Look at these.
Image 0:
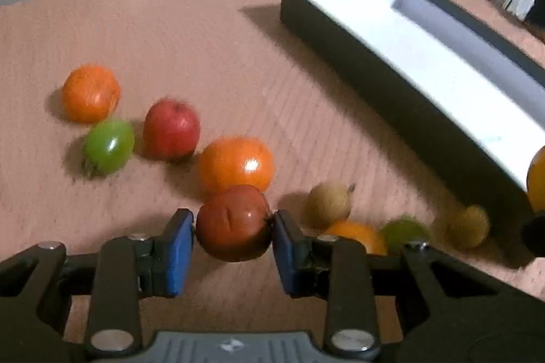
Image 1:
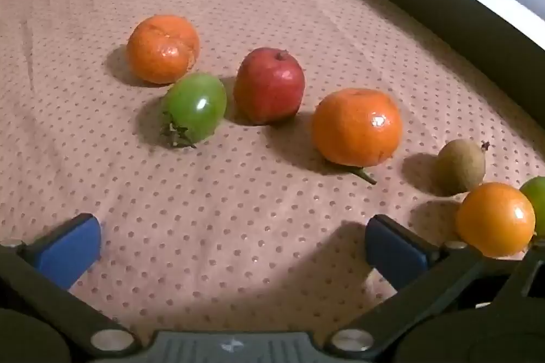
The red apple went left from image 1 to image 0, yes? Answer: yes
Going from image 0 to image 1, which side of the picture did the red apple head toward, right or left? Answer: right
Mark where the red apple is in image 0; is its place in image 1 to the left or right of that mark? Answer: right
